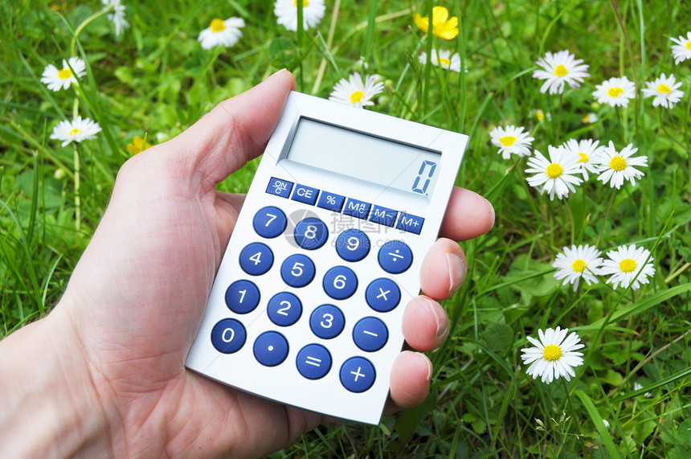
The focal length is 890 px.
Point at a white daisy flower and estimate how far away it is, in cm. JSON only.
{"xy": [553, 354], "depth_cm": 32.2}
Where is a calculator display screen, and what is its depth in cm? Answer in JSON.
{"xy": [365, 157], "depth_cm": 34.4}
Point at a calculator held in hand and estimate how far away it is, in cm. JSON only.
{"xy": [326, 258], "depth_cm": 33.6}
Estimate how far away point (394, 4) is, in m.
0.513
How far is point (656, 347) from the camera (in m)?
0.367
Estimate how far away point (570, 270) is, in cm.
34.5
